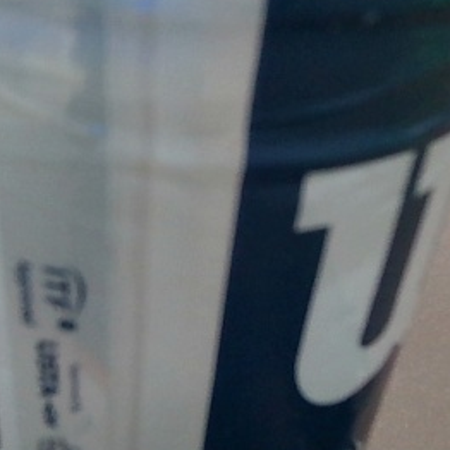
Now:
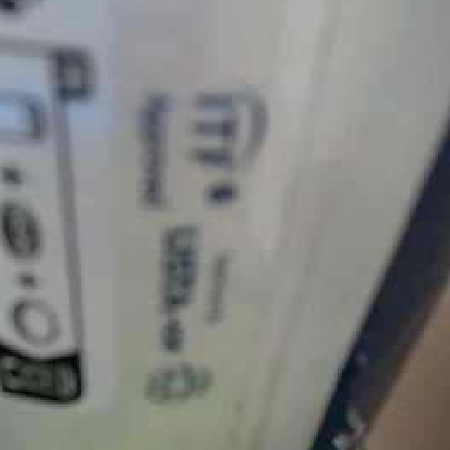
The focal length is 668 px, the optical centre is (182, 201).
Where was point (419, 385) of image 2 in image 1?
out of view
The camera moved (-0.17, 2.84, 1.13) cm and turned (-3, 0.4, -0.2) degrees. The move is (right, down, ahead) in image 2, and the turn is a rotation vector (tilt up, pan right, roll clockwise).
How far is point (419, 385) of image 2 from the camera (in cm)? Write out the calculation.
Match in image 1: out of view, so can't triangulate
Depth ≈ 22.8 cm
